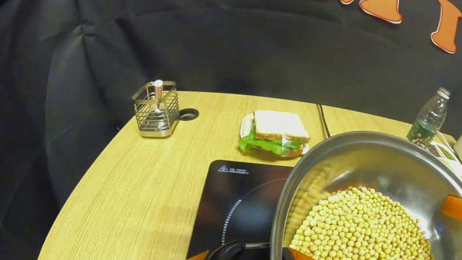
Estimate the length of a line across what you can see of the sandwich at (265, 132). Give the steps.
Physical size: about 14.0 cm
Edges: (240, 130), (310, 137)
Apparent size = sqrt((310 - 240)^2 + (137 - 130)^2) = 70 px
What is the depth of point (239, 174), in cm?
27.3
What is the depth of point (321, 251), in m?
0.163
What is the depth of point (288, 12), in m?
0.429
